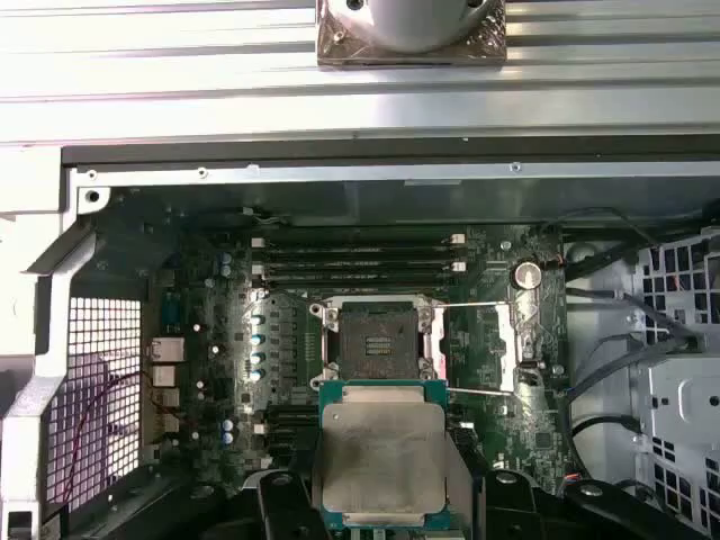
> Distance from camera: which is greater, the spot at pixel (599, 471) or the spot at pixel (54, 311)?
My answer is the spot at pixel (599, 471).
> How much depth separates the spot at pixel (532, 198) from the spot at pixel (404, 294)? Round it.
Close to 7 cm.
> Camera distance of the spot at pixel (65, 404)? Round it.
Roughly 22 cm from the viewpoint.
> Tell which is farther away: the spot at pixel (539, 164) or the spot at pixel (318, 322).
The spot at pixel (318, 322), it's more distant.
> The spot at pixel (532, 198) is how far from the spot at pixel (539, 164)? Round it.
I get 7 cm.
